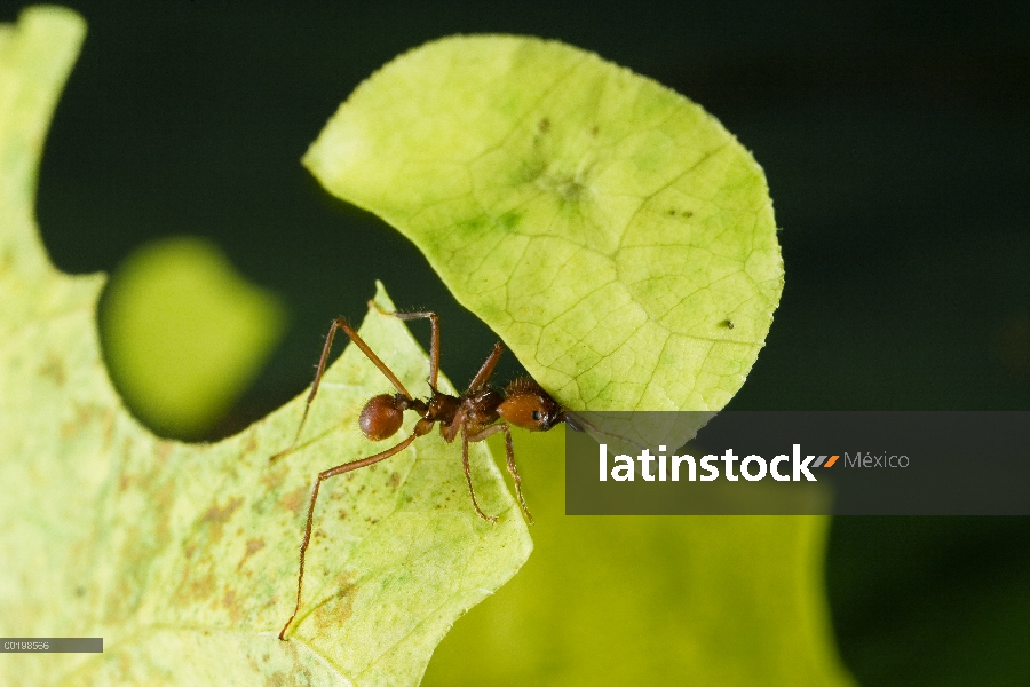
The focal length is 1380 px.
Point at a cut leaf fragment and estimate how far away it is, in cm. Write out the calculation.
Position in the image: (569, 214)
Opposite edges: (363, 84), (765, 338)
Size in the image = √((765 - 363)² + (338 - 84)²) = 476 px
Real size ≈ 1.6 cm
Distance from the camera = focal length · real size / size in the image = 1380 · 1.6 / 476 = 4.6 cm
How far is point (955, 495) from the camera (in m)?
0.049
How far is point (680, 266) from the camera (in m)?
0.046
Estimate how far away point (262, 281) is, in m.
0.054
